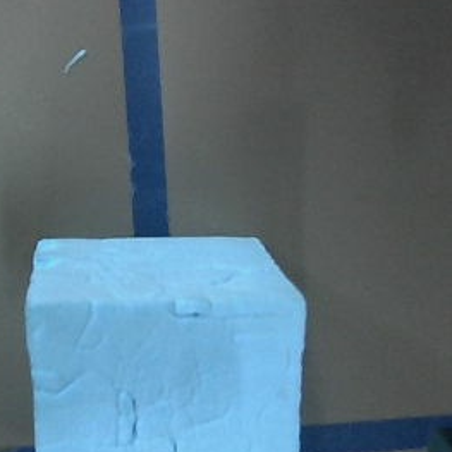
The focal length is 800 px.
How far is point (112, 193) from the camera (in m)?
0.217
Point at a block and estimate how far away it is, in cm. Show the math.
Pixel: (165, 341)
Edges: (34, 405), (297, 401)
Apparent size = √((297 - 34)² + (405 - 401)²) = 263 px
Real size ≈ 5.4 cm
Depth = focal length × real size / apparent size = 800 × 5.4 / 263 = 16.4 cm
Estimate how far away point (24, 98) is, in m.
0.212
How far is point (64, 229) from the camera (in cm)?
21.8
